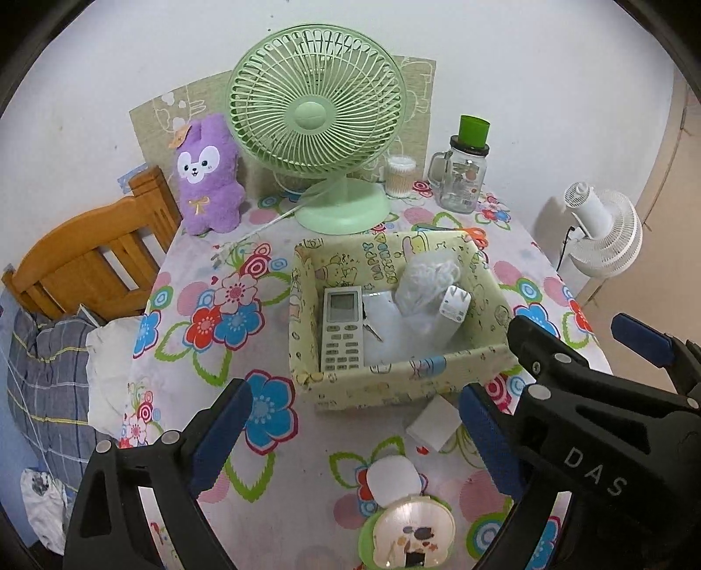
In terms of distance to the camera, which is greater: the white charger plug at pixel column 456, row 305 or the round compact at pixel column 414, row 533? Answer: the white charger plug
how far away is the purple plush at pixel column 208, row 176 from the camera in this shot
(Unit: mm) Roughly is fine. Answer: 372 millimeters
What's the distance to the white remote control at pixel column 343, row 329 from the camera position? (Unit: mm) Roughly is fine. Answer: 288 millimeters
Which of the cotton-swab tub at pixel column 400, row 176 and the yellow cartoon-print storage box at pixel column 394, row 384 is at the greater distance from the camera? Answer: the cotton-swab tub
